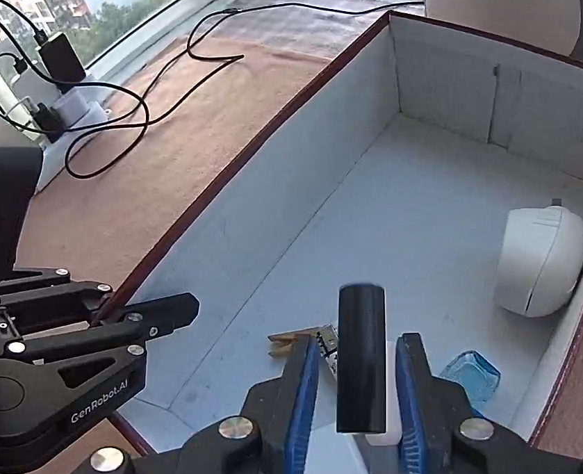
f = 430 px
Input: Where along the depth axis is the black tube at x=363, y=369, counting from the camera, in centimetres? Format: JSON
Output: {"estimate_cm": 11}
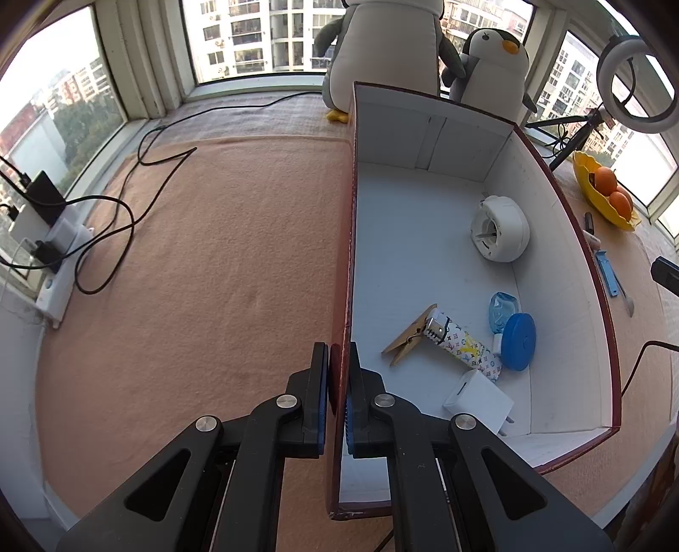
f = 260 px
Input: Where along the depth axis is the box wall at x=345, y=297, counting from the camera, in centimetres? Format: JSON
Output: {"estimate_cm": 10}
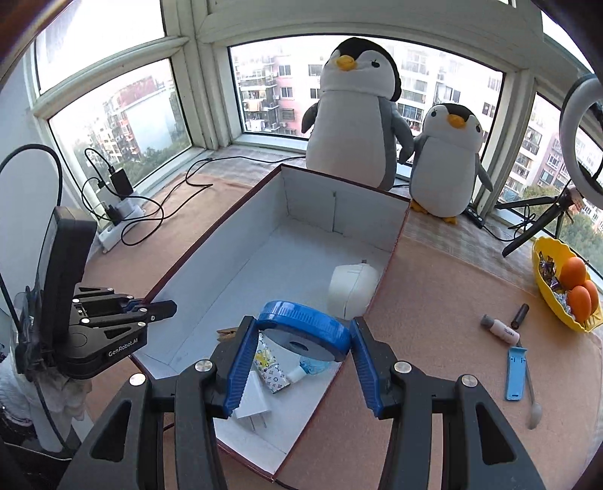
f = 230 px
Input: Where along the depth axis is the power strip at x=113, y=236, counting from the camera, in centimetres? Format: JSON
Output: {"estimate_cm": 38}
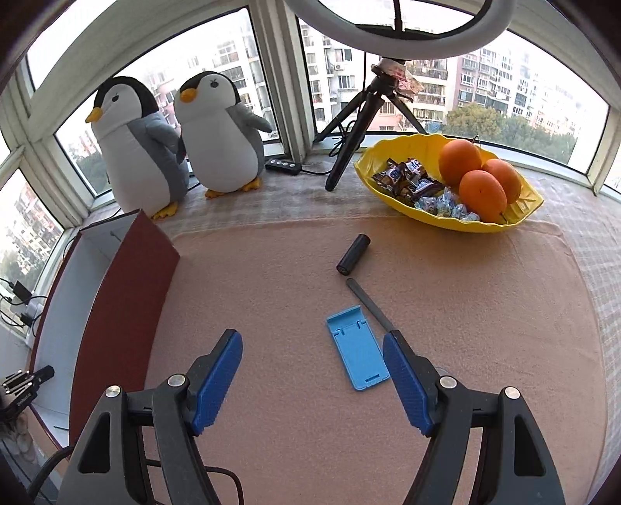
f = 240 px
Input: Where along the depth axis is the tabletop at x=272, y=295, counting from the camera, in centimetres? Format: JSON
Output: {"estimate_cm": 26}
